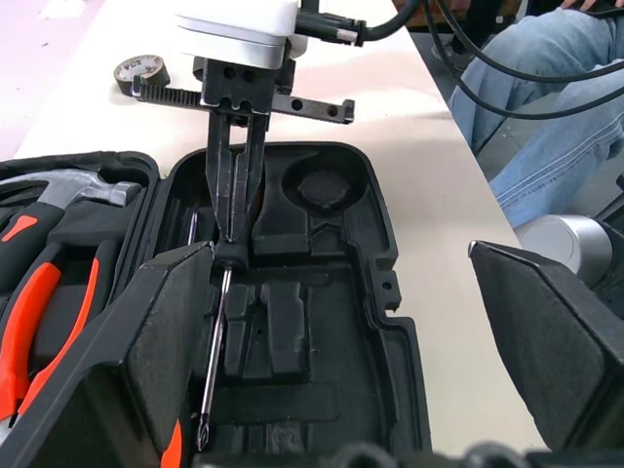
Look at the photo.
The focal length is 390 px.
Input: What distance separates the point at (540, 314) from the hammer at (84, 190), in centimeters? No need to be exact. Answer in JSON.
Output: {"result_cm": 28}
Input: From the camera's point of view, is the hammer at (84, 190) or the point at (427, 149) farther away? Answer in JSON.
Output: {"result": "point at (427, 149)"}
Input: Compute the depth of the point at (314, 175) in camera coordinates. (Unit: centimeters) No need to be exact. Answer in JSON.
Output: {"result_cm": 27}
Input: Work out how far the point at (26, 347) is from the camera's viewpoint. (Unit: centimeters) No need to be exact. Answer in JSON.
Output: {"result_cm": 19}
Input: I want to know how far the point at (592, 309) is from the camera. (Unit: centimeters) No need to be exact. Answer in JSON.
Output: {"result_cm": 6}
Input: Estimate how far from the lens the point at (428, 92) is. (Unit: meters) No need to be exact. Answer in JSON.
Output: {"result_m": 0.37}
